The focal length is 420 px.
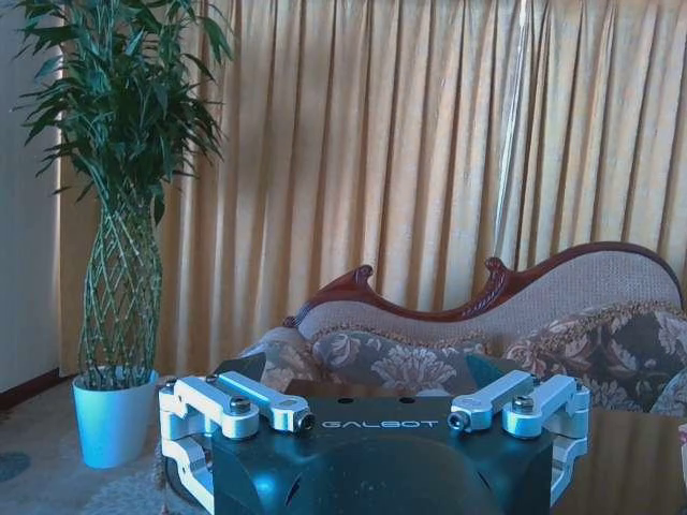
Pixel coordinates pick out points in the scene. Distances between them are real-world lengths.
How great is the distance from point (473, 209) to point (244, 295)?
138.9 centimetres

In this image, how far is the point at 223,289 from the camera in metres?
2.439

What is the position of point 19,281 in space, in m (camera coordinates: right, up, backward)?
(-1.715, -0.098, -2.210)

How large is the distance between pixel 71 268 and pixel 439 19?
251.1cm

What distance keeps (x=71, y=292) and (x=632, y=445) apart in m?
2.767

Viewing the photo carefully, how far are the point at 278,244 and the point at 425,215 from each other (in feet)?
2.786

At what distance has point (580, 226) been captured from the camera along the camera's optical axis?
2.338m

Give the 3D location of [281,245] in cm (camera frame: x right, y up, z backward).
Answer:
(-36.4, 10.3, -243.6)

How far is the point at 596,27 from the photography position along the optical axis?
2248 millimetres

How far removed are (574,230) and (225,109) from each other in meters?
2.064

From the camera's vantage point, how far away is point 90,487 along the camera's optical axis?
5.316 feet

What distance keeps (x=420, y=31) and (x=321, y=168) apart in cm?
90.8

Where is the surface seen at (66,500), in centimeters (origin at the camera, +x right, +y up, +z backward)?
(-102.8, -87.6, -154.7)

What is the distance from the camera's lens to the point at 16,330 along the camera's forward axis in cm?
222.0

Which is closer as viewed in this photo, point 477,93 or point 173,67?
point 173,67

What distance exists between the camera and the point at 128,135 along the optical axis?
1.634m

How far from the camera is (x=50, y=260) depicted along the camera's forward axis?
7.920 feet

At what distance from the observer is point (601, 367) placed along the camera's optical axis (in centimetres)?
152.8

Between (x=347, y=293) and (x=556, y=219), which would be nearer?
(x=347, y=293)

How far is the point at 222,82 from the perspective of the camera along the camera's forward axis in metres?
2.347

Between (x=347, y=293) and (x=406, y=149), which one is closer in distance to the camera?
(x=347, y=293)
